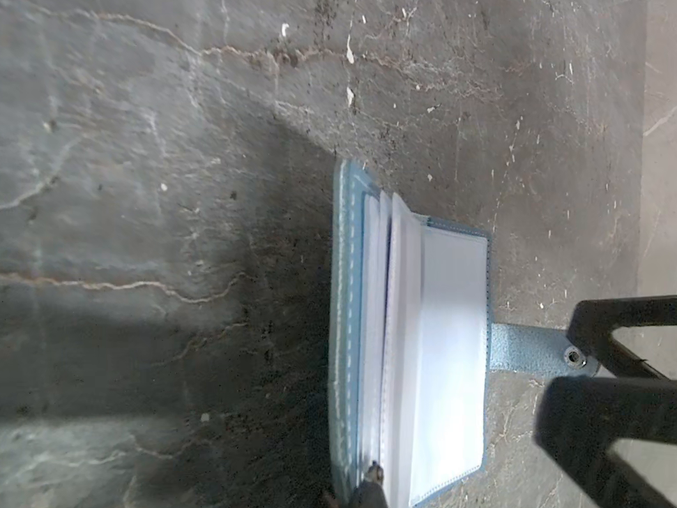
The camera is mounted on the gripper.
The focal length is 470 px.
[request] What is the distance between the camera and point (141, 131) in centimeters? Don't use digits.
[reply] ten centimetres
[request] Could you estimate how far point (534, 257) is from the camera in centimeters? Don't use digits.
[reply] twenty-nine centimetres
[request] Point (534, 257) from point (93, 262), distance in centimeters? Don't use digits.
[reply] twenty-seven centimetres
[request] Depth estimate for point (61, 128), please. [centimeters] Don't use digits.
[reply] nine centimetres
[request] Of the two, point (93, 262) and point (225, 320), which one is farther back?
[reply] point (225, 320)
[request] i need the depth for point (185, 336)
[centimeters] Don't use digits.
[reply] eleven centimetres
[request] Tell me how far it is between point (185, 336) and point (225, 320). [centimeters] Don't use digits.
[reply] one centimetre
